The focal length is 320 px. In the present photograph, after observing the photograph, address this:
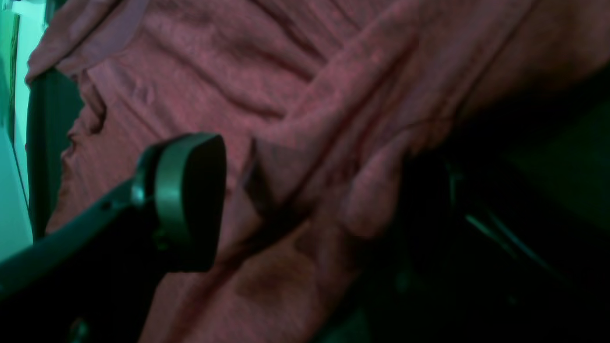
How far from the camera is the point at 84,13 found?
31.5cm

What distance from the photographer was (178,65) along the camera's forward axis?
20.9 centimetres

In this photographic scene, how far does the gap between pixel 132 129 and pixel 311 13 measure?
14.3cm

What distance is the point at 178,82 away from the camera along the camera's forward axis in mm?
210

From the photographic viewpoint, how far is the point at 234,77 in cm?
16.4

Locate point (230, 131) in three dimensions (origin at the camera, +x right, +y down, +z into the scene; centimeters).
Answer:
(-3.3, -1.8, 14.4)

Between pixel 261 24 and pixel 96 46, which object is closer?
pixel 261 24

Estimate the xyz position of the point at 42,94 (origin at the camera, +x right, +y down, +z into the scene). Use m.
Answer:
(-0.380, -0.112, 0.468)

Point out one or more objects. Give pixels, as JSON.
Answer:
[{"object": "T-shirt", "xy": [307, 168]}]

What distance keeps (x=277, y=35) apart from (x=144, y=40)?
0.484 feet

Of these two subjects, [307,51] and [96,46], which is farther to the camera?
[96,46]

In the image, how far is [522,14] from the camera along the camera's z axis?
0.221ft

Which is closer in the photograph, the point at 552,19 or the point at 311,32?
the point at 552,19

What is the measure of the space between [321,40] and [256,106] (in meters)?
0.039

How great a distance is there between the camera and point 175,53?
21.0 centimetres

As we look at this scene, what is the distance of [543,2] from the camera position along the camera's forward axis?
6.6 cm

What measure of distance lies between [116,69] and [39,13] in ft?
1.109

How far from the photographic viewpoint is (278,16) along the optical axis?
0.148 meters
